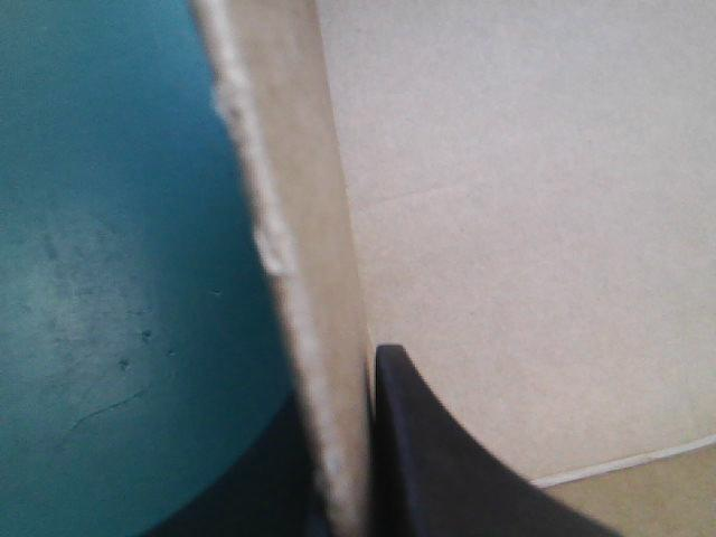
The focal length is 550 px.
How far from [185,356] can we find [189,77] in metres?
0.10

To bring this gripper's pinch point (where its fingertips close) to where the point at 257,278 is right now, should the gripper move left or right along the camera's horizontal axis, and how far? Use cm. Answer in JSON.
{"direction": "left", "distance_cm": 3.9}

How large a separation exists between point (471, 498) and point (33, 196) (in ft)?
0.63

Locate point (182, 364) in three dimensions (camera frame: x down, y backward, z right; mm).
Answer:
(48, -215, -66)

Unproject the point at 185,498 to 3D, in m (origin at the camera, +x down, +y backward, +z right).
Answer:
(0.104, -0.225, -0.068)

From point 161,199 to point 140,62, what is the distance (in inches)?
1.92

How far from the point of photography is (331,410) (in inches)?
3.48

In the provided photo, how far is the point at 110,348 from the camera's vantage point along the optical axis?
0.21 metres

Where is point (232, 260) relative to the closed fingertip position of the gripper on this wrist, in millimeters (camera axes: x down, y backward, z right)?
(-24, -90, -48)

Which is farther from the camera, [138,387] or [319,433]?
[138,387]

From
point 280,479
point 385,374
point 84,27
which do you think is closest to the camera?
point 280,479

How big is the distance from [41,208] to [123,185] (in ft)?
0.10

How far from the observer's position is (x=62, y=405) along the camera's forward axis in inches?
8.43

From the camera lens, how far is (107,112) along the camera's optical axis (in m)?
0.20

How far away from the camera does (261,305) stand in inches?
8.43

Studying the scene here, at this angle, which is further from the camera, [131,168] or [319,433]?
[131,168]

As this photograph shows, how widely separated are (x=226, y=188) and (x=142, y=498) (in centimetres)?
12.9

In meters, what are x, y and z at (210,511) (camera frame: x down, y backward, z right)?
(0.031, -0.063, -0.016)

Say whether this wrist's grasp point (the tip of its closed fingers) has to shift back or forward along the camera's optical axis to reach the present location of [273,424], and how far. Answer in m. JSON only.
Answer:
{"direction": "back", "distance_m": 0.034}

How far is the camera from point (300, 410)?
0.294 ft

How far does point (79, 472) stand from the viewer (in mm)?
219

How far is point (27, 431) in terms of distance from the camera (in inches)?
8.45

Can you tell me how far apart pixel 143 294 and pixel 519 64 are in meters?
0.16

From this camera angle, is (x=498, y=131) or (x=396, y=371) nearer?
(x=396, y=371)

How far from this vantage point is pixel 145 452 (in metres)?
0.22

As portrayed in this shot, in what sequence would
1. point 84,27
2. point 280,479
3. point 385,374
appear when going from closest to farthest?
point 280,479, point 385,374, point 84,27

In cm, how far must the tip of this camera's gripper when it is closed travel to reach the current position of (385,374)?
2.1
